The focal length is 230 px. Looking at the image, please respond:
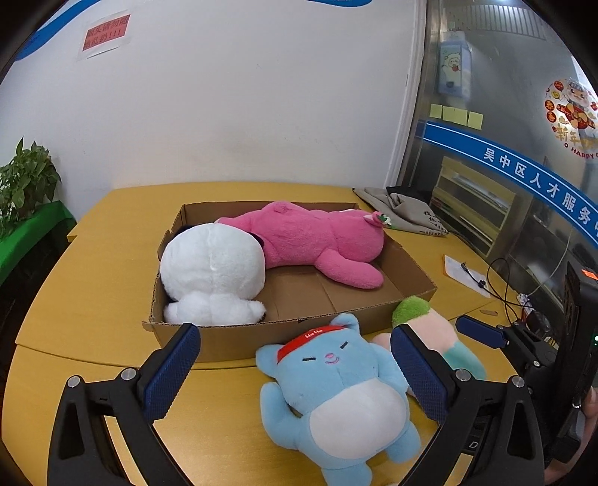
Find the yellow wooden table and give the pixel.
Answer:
[93, 269]

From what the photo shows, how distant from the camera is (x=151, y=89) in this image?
0.57 meters

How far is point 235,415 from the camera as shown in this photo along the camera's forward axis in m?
0.22

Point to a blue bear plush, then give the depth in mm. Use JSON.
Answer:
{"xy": [336, 392], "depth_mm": 187}

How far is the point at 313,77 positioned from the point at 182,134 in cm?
55.8

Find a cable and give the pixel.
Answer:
(467, 272)

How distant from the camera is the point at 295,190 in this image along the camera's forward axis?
88.7 centimetres

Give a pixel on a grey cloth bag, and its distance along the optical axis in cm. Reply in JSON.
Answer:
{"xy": [404, 213], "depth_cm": 74.8}

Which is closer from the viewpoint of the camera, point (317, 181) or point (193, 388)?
point (193, 388)

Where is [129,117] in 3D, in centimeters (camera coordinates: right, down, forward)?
(-64.6, -53.5, 59.7)

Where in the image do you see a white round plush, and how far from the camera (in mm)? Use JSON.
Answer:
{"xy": [212, 272], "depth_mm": 272}

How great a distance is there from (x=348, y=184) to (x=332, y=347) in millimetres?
952

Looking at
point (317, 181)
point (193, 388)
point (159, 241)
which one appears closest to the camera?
point (193, 388)

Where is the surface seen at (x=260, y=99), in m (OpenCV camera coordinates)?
(-0.134, -0.595, 0.729)

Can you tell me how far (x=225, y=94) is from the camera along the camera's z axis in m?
0.68

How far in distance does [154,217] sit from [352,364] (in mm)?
634

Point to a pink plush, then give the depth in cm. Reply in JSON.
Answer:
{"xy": [318, 239], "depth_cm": 41.9}

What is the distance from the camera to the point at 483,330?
0.15m

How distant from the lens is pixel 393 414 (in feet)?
0.55

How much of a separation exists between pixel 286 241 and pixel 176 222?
0.22m

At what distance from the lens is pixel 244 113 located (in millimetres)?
746

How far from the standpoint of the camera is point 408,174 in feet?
3.43
